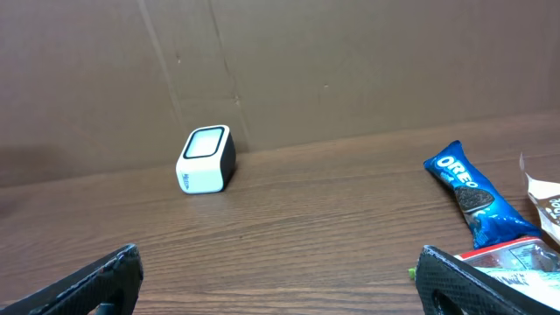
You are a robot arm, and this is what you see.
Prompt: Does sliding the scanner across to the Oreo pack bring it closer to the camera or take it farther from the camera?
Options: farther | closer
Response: closer

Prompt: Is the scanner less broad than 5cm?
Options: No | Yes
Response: No

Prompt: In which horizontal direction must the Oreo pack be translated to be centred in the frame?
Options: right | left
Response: left

